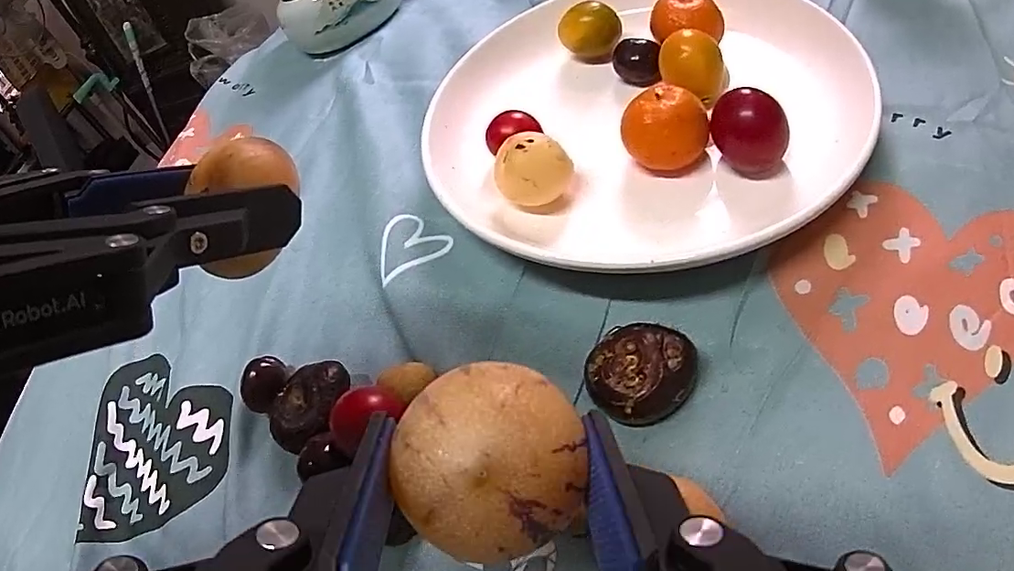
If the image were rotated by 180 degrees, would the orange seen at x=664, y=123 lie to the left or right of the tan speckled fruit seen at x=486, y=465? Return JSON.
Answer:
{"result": "left"}
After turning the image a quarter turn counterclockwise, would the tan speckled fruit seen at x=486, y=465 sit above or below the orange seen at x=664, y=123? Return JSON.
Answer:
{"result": "below"}
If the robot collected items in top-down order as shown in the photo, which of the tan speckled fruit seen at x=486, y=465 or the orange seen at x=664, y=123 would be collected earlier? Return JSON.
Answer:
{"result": "the orange"}
